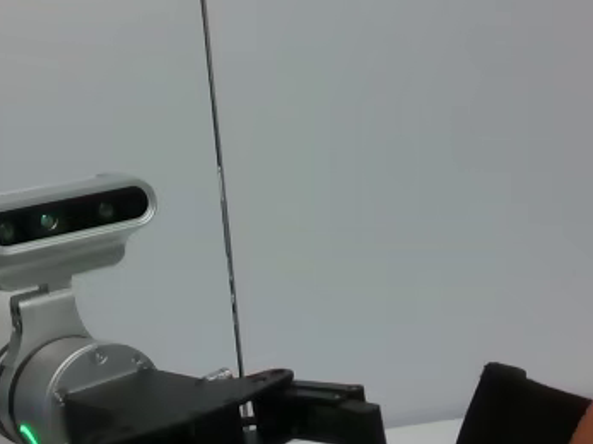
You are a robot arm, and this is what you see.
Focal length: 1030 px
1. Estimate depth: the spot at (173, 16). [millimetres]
The camera is 822 millimetres from the spot at (173, 16).
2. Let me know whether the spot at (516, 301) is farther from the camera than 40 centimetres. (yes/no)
Yes.
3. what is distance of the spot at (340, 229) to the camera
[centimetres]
Around 86.6 centimetres.
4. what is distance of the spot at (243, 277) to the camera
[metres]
It's roughly 0.857 metres from the lens.
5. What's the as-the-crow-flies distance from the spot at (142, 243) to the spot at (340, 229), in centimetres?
About 16.5 centimetres, straight-line.
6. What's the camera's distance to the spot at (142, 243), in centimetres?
That's 83.9 centimetres.
